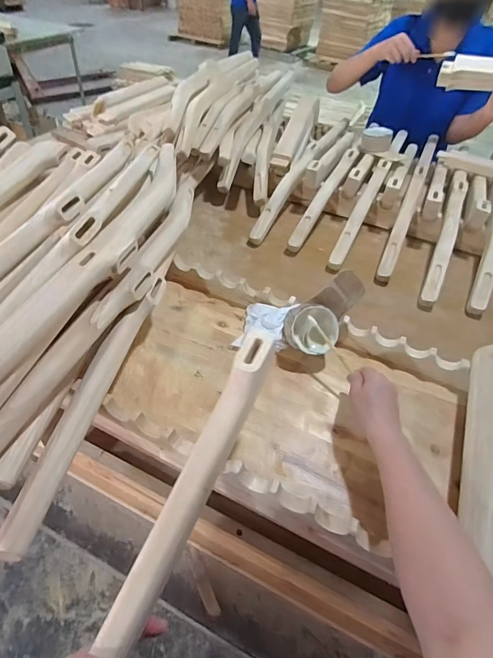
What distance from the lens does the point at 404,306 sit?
2.757 feet

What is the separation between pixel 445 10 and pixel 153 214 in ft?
3.708

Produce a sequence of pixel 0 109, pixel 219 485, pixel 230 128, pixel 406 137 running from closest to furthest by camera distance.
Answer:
pixel 219 485, pixel 230 128, pixel 406 137, pixel 0 109

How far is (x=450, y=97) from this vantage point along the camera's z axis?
1.228 metres

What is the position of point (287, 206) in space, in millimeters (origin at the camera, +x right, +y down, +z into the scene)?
(110, -340, 1096)

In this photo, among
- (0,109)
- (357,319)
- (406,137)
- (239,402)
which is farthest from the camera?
(0,109)

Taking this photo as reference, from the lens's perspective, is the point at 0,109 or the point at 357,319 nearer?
the point at 357,319

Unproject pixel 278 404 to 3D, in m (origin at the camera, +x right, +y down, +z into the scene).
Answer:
(0.048, 0.115, 0.610)

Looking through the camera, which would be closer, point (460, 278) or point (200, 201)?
point (460, 278)

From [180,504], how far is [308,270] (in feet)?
2.102

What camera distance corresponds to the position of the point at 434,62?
1.190 m

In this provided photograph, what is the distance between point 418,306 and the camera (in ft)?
2.742

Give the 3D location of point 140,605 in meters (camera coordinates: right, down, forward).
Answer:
(-0.093, 0.241, 0.344)

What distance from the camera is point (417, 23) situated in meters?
1.212

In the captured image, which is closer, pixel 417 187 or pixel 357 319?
pixel 357 319

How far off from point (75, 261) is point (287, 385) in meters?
0.369

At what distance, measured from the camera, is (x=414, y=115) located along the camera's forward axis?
1.311 m

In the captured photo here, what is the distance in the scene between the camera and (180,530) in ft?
1.238

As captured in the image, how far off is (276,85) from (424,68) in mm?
456

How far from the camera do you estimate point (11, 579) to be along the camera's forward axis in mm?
1205

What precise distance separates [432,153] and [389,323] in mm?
712

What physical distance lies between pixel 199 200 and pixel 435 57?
811 millimetres

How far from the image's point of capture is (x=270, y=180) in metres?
1.063
